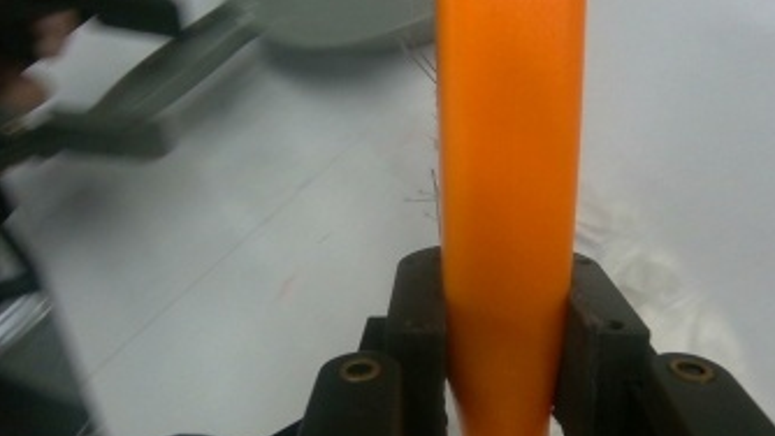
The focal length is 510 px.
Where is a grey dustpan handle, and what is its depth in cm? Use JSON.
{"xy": [172, 70], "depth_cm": 26.3}
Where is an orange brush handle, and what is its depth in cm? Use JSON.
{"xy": [509, 26], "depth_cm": 7.3}
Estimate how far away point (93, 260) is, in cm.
28.5
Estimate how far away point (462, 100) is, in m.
0.077
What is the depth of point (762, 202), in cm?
19.6
